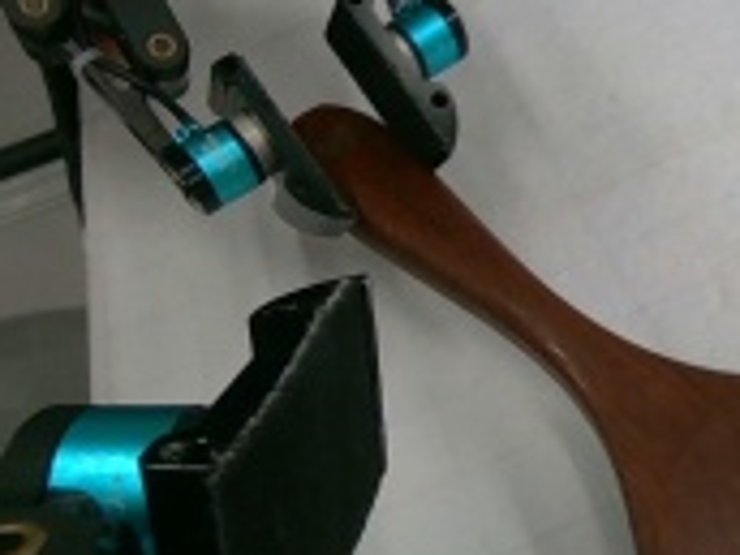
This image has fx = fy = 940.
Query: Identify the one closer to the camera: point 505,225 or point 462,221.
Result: point 462,221
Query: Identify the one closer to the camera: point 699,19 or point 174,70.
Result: point 174,70
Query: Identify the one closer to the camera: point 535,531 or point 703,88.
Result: point 535,531
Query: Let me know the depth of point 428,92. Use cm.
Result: 20.4 centimeters
